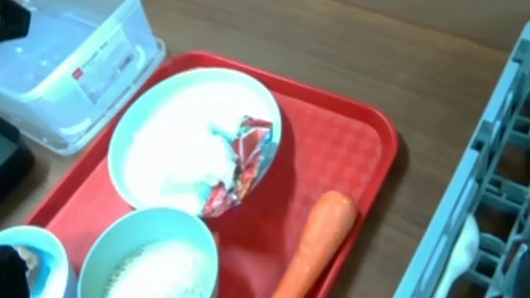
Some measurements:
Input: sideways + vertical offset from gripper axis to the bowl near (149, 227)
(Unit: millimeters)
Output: 110mm to the left, then 239mm down
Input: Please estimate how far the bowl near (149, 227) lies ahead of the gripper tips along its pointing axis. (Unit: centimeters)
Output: 29.6cm
